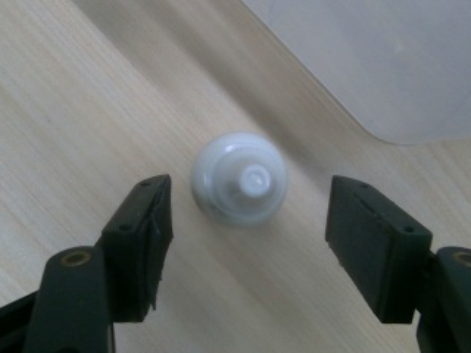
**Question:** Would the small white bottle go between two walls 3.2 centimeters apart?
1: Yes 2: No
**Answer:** 2

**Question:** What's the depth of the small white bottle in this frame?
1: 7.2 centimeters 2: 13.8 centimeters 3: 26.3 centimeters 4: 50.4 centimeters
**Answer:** 2

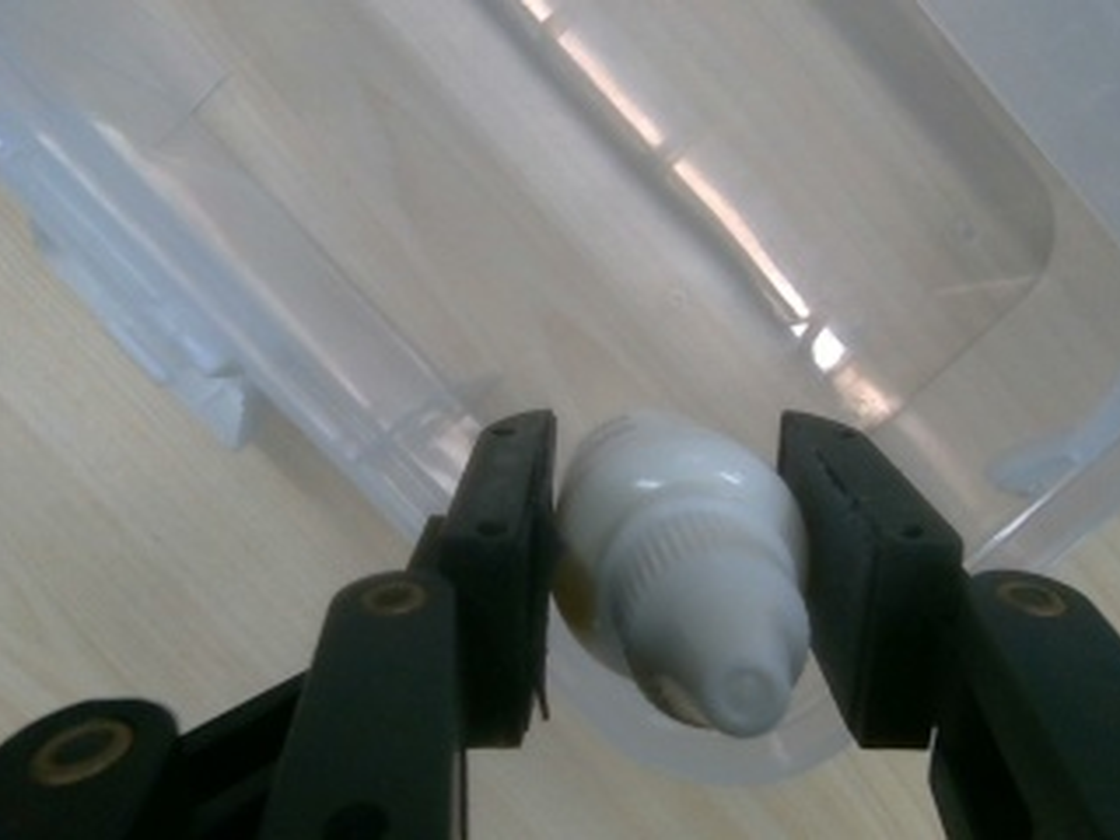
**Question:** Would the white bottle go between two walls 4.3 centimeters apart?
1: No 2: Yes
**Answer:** 2

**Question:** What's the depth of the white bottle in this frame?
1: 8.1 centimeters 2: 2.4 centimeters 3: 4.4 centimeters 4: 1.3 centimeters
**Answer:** 1

